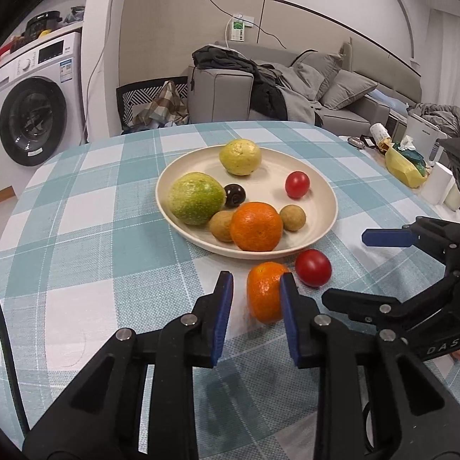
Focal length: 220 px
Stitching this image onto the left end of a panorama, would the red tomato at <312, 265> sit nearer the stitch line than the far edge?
Yes.
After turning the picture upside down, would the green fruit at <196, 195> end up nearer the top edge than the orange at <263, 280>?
No.
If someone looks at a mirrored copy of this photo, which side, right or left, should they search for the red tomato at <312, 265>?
Left.
